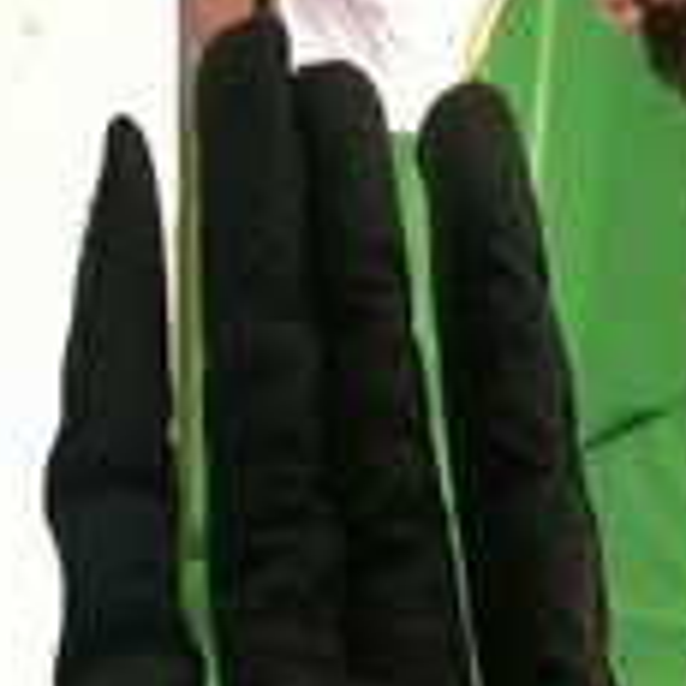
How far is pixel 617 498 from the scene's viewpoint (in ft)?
4.51

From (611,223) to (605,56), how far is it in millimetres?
177

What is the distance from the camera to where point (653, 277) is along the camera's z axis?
1.31 metres

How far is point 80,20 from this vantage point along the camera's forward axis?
11.57 inches

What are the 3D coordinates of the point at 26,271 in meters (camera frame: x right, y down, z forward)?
(-0.117, -0.015, 0.252)

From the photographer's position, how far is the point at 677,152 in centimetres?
126.9

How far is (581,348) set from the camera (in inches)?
52.61

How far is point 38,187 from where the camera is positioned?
0.855 feet

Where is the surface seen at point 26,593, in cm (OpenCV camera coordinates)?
(-12.0, 5.4, 25.4)

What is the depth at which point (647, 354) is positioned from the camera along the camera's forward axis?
4.371 feet

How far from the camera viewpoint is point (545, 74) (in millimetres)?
1265

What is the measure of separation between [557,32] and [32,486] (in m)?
1.17

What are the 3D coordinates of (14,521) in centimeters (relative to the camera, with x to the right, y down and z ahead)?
(-12.0, 3.7, 24.6)

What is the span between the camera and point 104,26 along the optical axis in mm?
319
